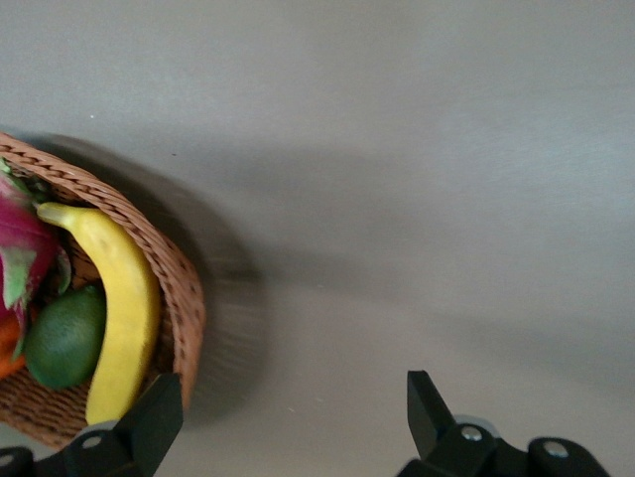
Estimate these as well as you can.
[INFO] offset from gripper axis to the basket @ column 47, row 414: Left 23.3 cm, down 11.7 cm.
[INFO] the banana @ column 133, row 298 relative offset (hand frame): Left 13.0 cm, up 0.1 cm, forward 12.9 cm.
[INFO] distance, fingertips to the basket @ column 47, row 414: 31.0 cm.
